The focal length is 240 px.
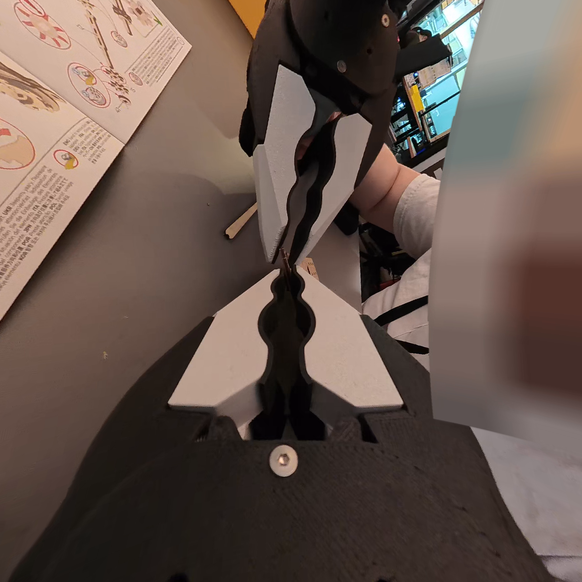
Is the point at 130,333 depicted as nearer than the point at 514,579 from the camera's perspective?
No

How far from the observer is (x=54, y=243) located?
11.9 cm

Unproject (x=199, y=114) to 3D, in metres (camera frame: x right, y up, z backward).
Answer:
(-0.082, 0.158, -0.218)

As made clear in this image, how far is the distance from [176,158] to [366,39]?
145mm

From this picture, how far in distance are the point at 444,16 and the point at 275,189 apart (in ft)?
22.611

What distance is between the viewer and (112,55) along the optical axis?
16.5 cm

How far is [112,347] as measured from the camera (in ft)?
0.415

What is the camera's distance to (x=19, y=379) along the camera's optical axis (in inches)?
3.92

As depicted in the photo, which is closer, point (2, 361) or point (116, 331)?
point (2, 361)

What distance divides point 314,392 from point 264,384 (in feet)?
0.048

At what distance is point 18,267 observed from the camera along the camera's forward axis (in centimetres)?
10.2

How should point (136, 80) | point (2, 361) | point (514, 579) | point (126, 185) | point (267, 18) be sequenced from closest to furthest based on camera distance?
point (514, 579) → point (2, 361) → point (267, 18) → point (126, 185) → point (136, 80)

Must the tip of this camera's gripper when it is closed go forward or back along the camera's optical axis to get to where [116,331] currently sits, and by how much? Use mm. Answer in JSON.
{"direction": "back", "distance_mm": 23}

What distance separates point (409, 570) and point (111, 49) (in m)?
0.281

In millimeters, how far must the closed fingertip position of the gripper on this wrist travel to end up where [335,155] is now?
72

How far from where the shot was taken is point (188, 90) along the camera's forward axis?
0.214m

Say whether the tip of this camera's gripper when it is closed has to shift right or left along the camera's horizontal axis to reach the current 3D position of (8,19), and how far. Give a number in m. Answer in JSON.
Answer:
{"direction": "left", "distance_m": 0.144}

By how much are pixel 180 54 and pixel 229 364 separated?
28.3cm

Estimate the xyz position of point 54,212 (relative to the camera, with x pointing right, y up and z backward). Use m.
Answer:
(-0.108, 0.036, -0.111)

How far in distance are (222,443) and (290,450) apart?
0.049ft

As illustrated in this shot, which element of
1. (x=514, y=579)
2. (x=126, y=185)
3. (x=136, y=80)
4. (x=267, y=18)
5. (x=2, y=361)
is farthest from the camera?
(x=136, y=80)

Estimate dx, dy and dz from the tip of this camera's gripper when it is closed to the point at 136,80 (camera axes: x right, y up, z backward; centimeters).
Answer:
(-11.0, 13.7, -2.2)

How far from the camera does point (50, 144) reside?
11.4 centimetres

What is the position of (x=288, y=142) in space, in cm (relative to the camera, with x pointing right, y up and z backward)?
(-0.2, 8.2, -13.5)

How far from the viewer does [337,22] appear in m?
0.130

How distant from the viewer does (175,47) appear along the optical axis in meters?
0.214

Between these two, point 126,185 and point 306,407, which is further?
point 306,407
